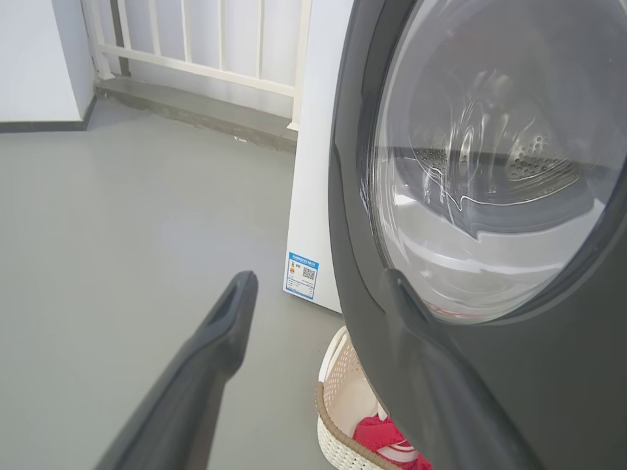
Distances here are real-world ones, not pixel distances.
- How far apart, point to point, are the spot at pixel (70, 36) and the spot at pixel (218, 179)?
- 36.1 inches.
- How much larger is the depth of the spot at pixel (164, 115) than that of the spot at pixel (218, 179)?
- 13.7 inches.
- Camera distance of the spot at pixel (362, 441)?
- 18.9 inches.
